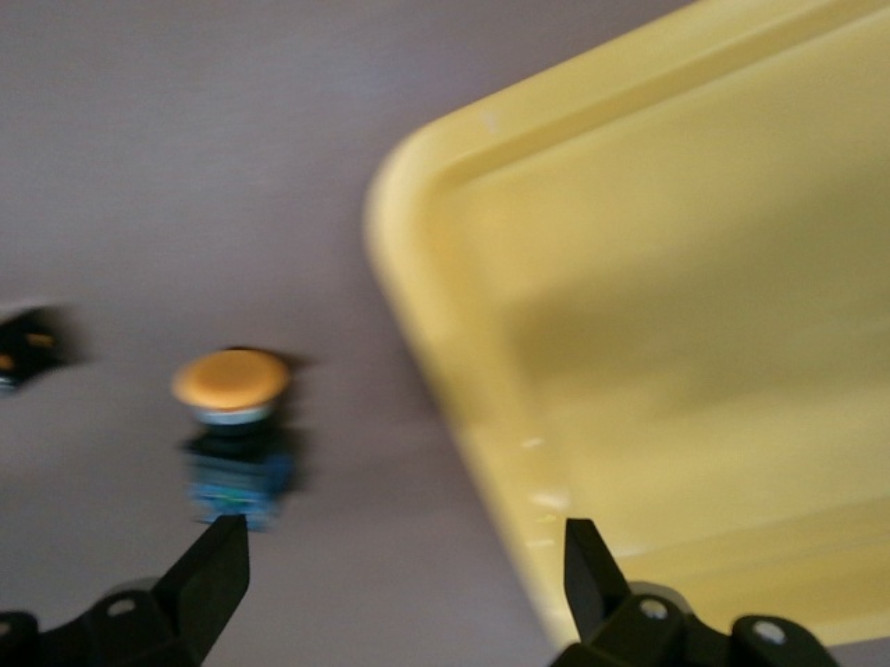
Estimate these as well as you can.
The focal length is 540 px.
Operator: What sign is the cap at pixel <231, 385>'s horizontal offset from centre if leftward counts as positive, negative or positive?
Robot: positive
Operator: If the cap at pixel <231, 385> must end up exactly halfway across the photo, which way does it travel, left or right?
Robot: right
